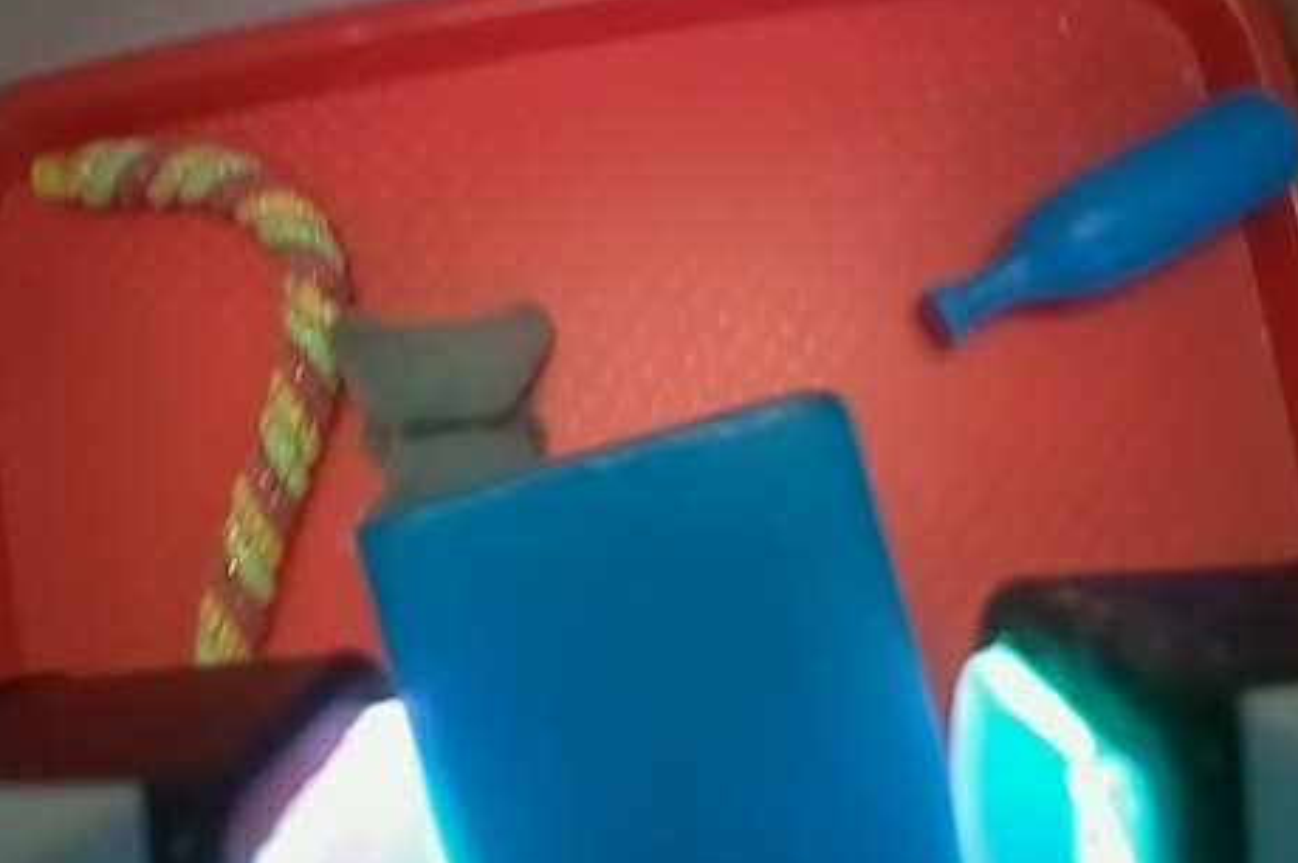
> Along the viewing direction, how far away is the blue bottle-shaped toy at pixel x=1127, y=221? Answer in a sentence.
The z-distance from the camera to the blue bottle-shaped toy at pixel x=1127, y=221 is 25.0 cm.
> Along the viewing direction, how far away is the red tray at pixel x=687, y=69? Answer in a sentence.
The z-distance from the camera to the red tray at pixel x=687, y=69 is 28.0 cm.
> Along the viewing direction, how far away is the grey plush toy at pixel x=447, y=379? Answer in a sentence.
The z-distance from the camera to the grey plush toy at pixel x=447, y=379 is 24.3 cm.
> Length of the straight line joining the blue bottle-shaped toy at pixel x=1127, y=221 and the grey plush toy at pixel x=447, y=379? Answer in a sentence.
The segment joining the blue bottle-shaped toy at pixel x=1127, y=221 and the grey plush toy at pixel x=447, y=379 has a length of 18.7 cm.
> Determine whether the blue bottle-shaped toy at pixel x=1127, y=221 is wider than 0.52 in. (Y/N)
Y
